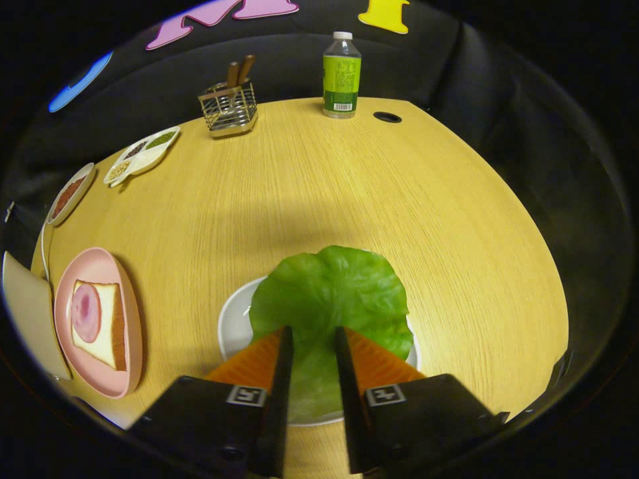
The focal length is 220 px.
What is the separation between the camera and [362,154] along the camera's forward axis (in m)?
0.287

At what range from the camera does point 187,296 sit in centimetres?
17.9

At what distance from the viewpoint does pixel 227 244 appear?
8.21 inches

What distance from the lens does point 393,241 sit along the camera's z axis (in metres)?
0.211

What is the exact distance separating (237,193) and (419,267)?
223 mm

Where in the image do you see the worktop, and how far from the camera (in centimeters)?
[319, 193], 24.5 centimeters

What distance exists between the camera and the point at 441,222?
22.5 cm

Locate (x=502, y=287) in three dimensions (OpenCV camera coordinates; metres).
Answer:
(0.211, 0.060, 0.178)

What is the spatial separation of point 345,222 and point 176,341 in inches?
8.67

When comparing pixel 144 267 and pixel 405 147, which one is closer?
pixel 144 267

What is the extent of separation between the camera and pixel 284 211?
0.230 metres

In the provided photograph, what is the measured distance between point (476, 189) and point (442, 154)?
9.4 centimetres

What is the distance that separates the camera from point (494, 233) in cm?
21.7

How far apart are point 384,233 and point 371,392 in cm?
17.7

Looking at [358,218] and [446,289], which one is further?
[358,218]

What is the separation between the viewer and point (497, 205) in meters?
0.244

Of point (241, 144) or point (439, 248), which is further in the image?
point (241, 144)

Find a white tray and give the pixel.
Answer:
(231, 326)

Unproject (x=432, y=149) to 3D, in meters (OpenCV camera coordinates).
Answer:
(0.192, -0.178, 0.306)
